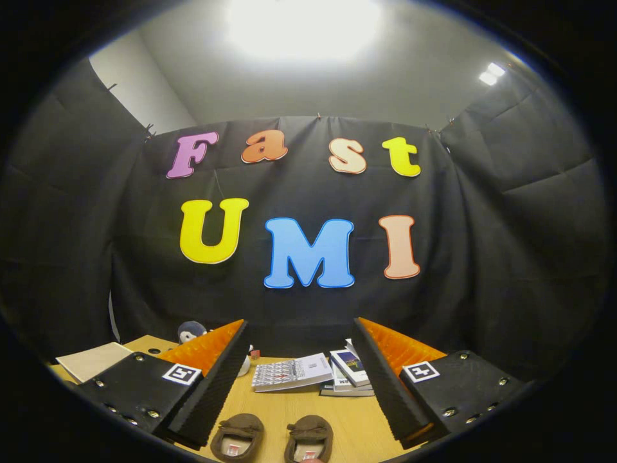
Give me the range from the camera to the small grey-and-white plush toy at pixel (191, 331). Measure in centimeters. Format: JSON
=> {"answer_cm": 50.1}
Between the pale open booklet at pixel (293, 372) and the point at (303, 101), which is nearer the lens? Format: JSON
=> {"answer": "pale open booklet at pixel (293, 372)"}
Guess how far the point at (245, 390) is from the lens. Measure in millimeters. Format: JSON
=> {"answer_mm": 420}
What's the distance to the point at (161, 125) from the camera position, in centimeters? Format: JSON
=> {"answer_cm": 156.2}
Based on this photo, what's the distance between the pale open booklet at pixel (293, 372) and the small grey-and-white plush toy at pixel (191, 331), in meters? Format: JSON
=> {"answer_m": 0.340}
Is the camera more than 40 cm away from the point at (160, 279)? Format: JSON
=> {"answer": true}
